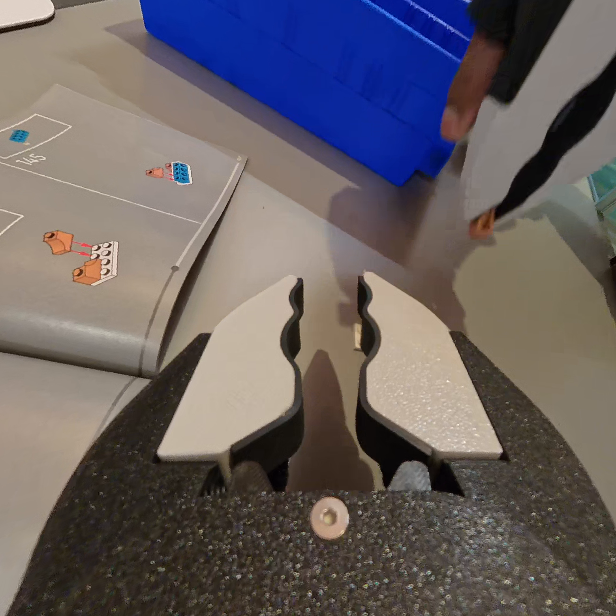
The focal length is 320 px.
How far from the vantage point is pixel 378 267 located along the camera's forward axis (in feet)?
0.744

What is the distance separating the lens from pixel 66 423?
0.114 metres

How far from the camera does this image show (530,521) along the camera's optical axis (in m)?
0.051

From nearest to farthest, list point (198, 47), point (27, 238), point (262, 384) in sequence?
1. point (262, 384)
2. point (27, 238)
3. point (198, 47)

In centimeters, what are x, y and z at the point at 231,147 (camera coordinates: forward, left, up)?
(24.4, 5.6, 12.3)

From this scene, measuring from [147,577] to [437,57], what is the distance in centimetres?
27.0

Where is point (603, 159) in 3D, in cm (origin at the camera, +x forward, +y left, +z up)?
(12.5, -12.8, 6.4)

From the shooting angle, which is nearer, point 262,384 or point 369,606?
point 369,606

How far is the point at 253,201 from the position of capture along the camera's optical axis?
8.79 inches

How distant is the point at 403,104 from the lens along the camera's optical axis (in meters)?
0.227

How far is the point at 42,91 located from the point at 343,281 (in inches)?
9.08

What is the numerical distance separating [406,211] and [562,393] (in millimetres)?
184

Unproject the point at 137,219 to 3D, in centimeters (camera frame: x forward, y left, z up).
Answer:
(16.5, 8.4, 4.5)

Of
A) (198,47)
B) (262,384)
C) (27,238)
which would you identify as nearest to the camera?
(262,384)

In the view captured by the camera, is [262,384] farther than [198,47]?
No

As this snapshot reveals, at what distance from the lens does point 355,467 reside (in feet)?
0.509

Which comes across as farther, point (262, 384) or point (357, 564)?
point (262, 384)

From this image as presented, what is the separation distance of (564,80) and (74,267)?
0.198 metres

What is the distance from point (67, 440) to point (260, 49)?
28.6 centimetres

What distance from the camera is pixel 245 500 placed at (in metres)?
0.054

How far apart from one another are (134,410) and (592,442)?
0.896 feet

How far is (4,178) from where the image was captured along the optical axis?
0.516 feet

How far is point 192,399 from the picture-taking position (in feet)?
0.251
